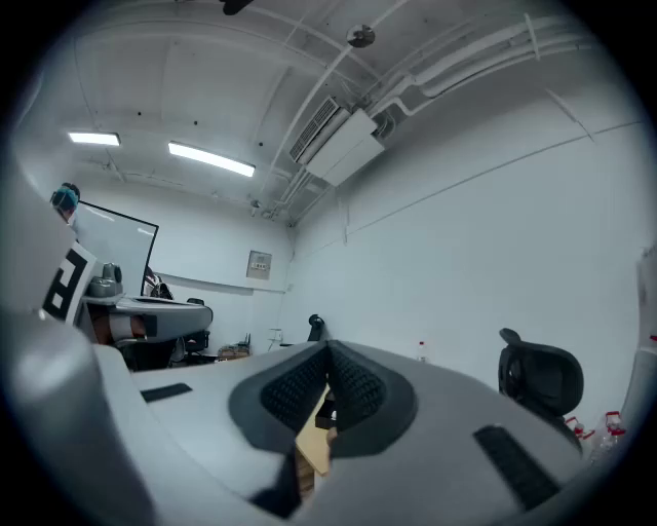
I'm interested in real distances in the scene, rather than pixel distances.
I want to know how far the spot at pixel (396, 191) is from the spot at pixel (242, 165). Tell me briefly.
Approximately 1.97 meters.
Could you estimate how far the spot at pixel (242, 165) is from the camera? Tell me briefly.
Estimated at 1.72 meters.
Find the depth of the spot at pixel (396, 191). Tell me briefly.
It's about 1.52 meters away.
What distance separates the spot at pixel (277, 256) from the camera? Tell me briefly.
Around 3.37 meters.
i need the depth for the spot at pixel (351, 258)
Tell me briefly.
Maybe 1.91 meters.
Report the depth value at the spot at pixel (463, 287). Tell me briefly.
About 0.87 meters from the camera.
